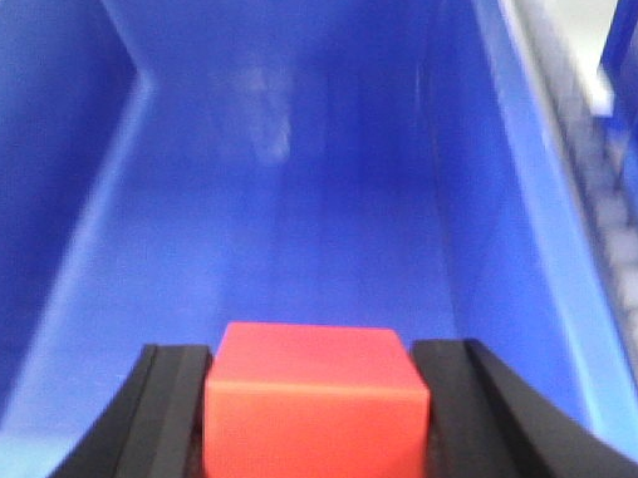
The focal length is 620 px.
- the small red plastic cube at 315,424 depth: 9 centimeters
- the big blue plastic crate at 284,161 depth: 53 centimeters
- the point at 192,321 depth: 43 centimeters
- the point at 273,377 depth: 9 centimeters
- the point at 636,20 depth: 53 centimeters
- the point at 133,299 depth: 45 centimeters
